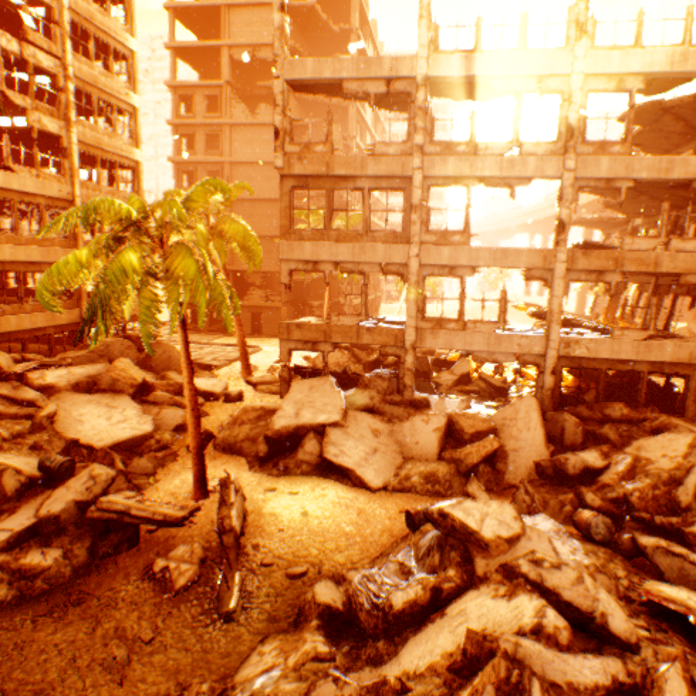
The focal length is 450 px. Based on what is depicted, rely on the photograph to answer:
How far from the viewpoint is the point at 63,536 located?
11215 millimetres

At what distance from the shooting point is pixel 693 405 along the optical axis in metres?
14.8

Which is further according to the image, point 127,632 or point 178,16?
point 178,16

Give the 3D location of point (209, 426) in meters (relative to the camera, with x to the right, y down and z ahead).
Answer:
(-5.29, 3.04, 18.36)

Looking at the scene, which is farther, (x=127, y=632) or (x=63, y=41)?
(x=63, y=41)

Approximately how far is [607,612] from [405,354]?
1123cm

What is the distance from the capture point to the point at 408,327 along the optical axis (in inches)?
644

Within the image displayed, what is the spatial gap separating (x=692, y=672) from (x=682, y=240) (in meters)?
13.0

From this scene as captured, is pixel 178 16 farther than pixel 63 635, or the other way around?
pixel 178 16

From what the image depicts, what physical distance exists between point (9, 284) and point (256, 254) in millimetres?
18605

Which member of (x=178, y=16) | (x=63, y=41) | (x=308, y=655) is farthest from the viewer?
(x=178, y=16)

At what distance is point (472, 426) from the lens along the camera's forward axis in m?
14.1

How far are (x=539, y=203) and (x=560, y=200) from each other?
227 feet

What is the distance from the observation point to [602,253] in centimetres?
1451

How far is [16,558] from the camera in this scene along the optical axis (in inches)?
413

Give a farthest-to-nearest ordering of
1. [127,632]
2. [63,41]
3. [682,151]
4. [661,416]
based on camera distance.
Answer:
[63,41] → [682,151] → [661,416] → [127,632]

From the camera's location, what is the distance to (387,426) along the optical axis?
15.3m

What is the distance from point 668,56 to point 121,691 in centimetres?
2053

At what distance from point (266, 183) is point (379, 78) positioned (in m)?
26.7

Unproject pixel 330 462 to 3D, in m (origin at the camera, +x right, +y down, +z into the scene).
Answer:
(-0.45, 3.32, 13.47)

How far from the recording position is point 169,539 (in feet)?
37.0

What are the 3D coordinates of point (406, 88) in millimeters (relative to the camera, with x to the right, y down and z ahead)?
(2067, -8858, 15172)

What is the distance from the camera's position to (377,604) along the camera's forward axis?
798 centimetres
